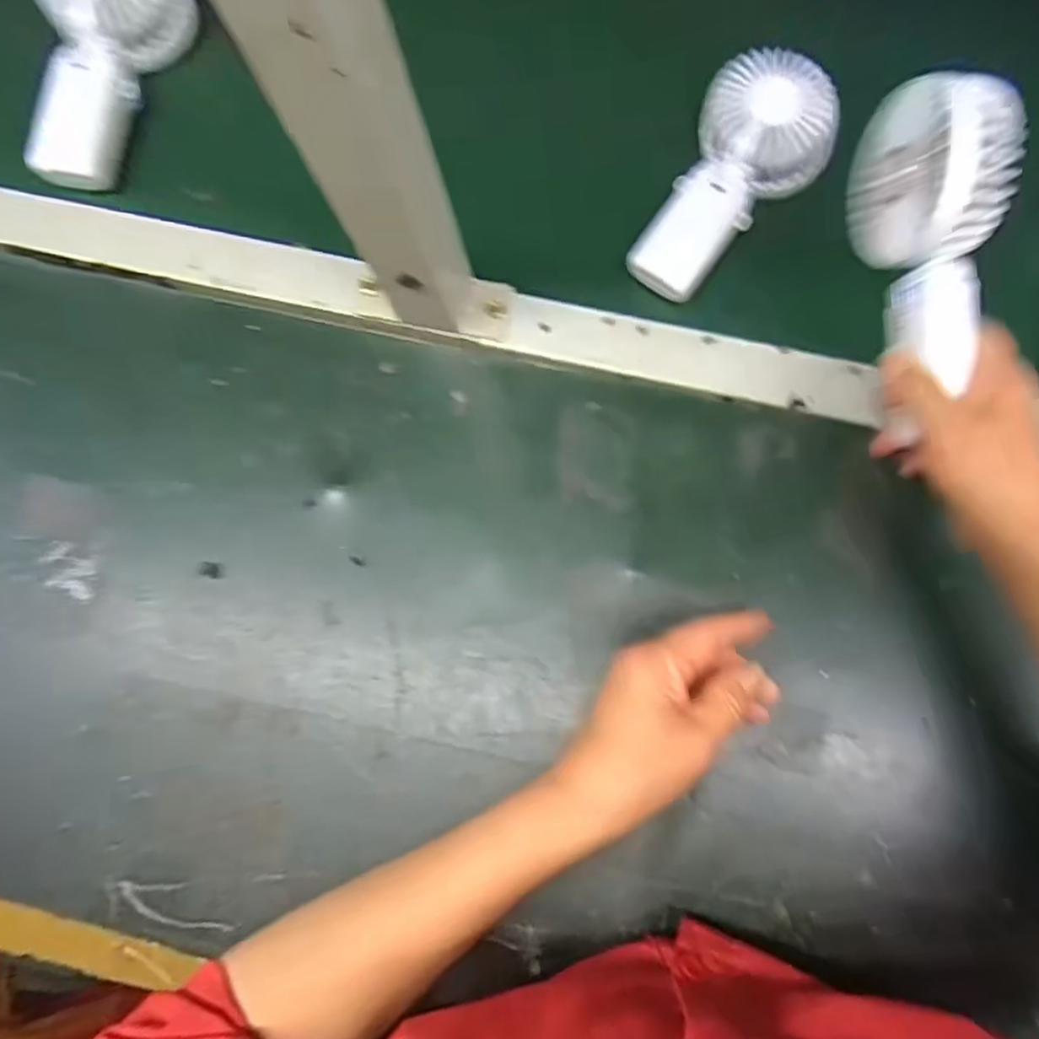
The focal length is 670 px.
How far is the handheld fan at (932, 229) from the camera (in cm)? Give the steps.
Endpoints: (959, 71), (889, 351)
Real size ≈ 14.7 cm
Apparent size = √((959 - 889)² + (351 - 71)²) = 289 px
Depth = focal length · real size / apparent size = 670 · 14.7 / 289 = 34.1 cm
